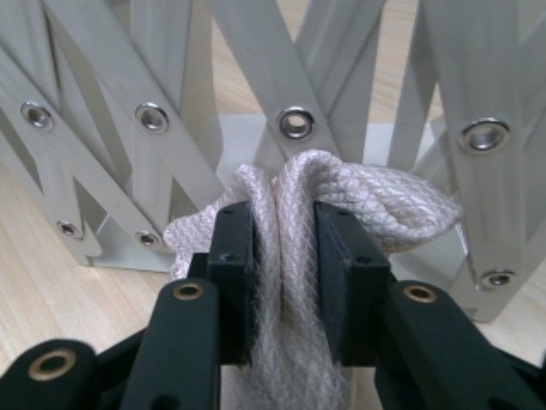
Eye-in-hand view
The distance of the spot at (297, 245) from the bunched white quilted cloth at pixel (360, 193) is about 0.021 meters.
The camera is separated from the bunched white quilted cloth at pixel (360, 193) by 0.093 meters.
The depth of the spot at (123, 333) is 0.154 meters.
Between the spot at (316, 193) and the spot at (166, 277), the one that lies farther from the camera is the spot at (166, 277).
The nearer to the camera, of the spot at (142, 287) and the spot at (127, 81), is the spot at (127, 81).
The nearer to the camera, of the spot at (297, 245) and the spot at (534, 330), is the spot at (297, 245).
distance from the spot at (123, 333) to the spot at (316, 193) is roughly 0.112 meters
